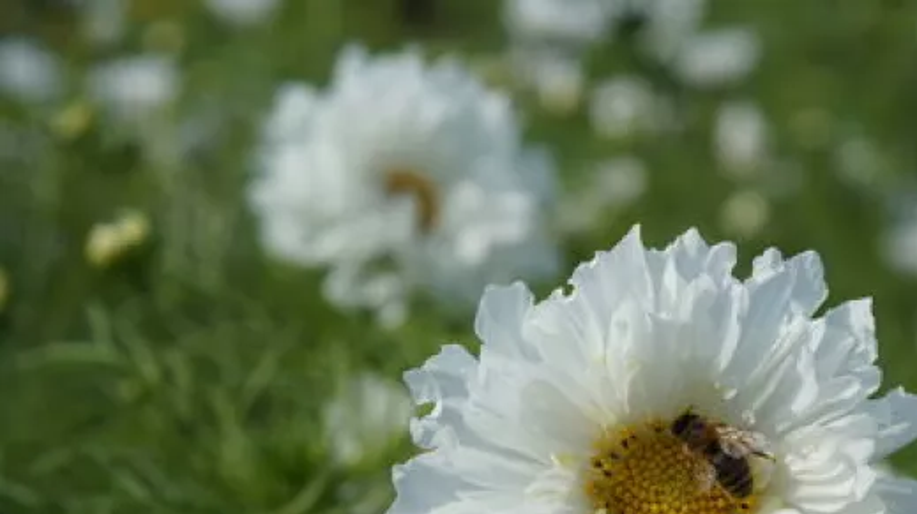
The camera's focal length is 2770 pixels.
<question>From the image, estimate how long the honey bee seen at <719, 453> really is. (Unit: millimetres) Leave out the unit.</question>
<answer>13</answer>
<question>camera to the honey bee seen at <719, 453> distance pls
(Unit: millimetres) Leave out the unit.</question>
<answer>357</answer>
